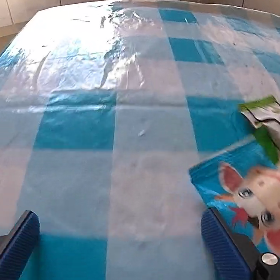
Operator: What's the depth of the blue-and-white checked tablecloth near [85, 168] in this frame?
Robot: 0.141 m
Operator: quick q: the spot at pixel [257, 107] farther from cam than the cartoon cow near [269, 201]?
Robot: Yep
Operator: Please tell me the depth of the spot at pixel [121, 39] as seen from the camera.
Robot: 0.251 m
